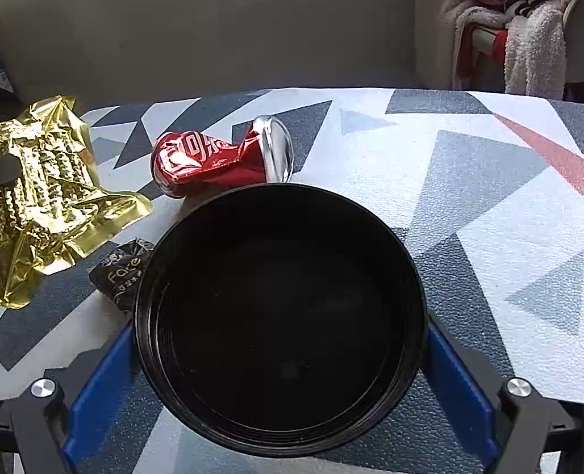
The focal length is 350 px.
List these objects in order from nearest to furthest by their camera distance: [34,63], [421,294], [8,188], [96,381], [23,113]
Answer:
[96,381] → [421,294] → [8,188] → [23,113] → [34,63]

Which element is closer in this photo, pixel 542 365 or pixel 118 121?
pixel 542 365

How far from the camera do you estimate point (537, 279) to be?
15.9cm

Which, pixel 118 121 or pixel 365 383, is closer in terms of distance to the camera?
pixel 365 383

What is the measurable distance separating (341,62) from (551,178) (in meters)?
0.96

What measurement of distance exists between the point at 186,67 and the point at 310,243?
3.391ft

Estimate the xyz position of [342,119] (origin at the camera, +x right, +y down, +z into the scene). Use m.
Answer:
(0.049, -0.113, 0.323)

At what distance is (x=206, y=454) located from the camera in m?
0.14

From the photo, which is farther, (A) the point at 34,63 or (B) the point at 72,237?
(A) the point at 34,63

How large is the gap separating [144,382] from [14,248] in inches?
4.14

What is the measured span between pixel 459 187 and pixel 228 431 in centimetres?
21.0

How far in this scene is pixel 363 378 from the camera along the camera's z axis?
11.4cm

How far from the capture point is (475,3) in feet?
2.15

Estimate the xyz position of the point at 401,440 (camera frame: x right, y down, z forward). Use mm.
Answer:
(47, 86, 125)

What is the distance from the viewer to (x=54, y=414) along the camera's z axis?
0.06m

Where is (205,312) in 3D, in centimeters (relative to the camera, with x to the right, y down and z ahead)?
(-3.2, 2.8, 12.6)

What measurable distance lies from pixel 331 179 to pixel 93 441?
0.23 meters

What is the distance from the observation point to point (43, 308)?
22.4 cm

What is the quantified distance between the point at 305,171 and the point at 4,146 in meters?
0.22

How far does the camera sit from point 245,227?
0.13 meters

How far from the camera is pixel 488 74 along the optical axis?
0.70m

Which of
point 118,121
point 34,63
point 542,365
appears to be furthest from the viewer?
point 34,63

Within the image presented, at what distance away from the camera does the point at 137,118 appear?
1.516 feet
